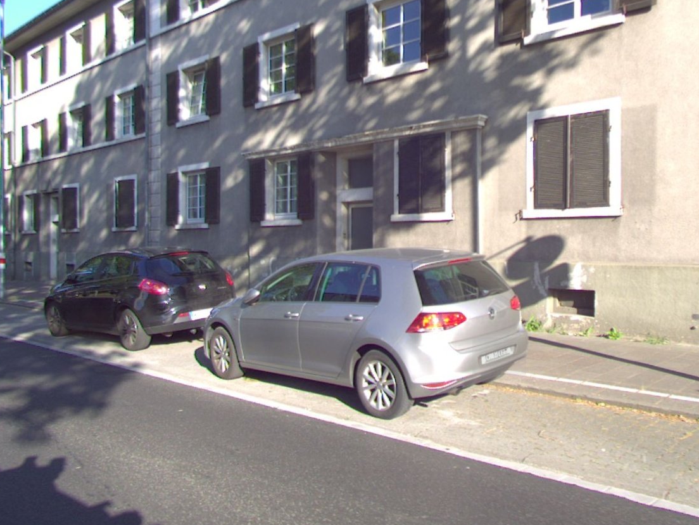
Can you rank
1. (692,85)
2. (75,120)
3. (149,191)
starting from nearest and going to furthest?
1. (692,85)
2. (149,191)
3. (75,120)

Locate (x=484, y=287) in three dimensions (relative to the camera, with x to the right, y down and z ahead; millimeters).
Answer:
(1223, 219, 5648)

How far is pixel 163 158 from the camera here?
18880 mm

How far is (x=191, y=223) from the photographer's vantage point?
1814 centimetres

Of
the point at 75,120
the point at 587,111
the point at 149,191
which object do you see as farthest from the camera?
the point at 75,120

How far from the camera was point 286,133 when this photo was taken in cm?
1481

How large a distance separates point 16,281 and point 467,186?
23.6 metres

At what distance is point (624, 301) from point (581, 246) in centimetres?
106

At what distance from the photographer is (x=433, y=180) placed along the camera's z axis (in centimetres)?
1147

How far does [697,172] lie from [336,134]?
24.4 feet

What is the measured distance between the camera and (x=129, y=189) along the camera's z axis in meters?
20.7

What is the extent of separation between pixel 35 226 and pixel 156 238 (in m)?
9.96

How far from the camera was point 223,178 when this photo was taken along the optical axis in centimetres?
1667

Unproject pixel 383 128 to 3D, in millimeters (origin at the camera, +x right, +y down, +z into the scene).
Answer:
(696, -2613, 12576)

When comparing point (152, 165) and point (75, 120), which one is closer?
point (152, 165)

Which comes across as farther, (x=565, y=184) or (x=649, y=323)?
(x=565, y=184)

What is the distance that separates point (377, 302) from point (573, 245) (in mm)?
5189

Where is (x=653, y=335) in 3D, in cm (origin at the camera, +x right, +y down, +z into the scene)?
(435, 102, 870)

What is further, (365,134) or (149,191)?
(149,191)

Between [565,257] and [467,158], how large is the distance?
247 centimetres

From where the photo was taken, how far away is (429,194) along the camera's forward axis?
453 inches

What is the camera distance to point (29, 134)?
27098 mm

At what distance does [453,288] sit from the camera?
17.9ft
